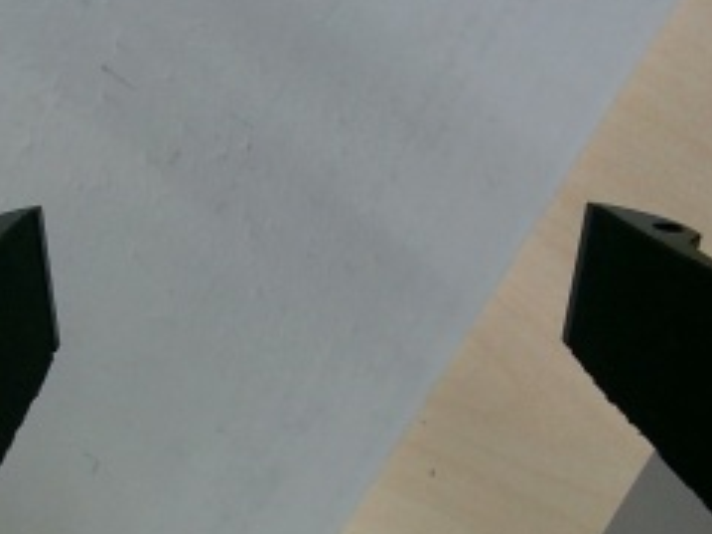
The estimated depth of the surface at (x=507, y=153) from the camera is 28.6 centimeters.
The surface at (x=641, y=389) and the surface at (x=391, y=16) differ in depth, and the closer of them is the surface at (x=641, y=389).
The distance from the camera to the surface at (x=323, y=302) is 27.0 centimeters.
